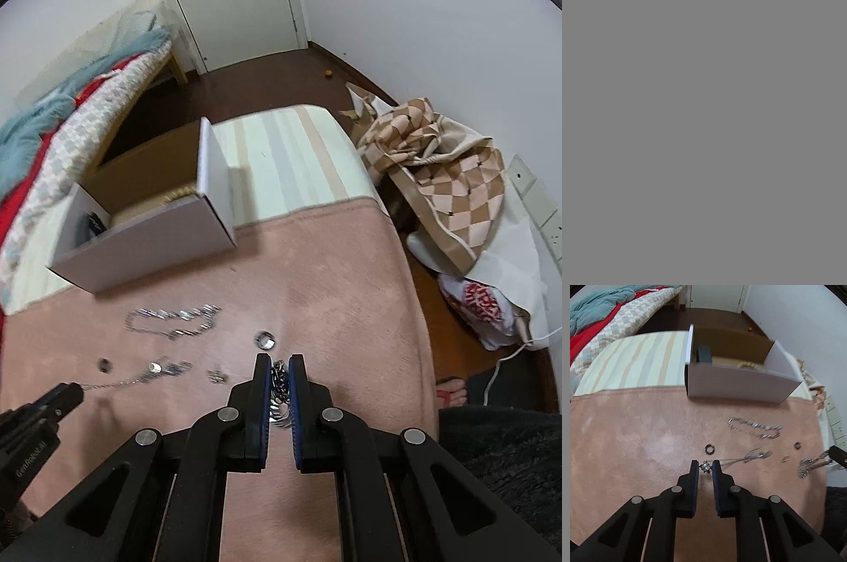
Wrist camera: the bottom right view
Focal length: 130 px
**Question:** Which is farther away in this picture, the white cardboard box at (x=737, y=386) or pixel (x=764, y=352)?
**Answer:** Pixel (x=764, y=352).

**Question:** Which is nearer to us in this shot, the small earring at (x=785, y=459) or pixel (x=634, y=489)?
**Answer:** Pixel (x=634, y=489).

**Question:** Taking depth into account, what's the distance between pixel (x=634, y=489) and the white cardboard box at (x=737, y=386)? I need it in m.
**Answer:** 0.206 m.

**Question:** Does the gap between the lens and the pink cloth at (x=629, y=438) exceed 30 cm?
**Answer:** No.

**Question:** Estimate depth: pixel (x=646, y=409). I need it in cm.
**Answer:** 18.7 cm.

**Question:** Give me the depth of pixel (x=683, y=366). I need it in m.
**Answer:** 0.234 m.

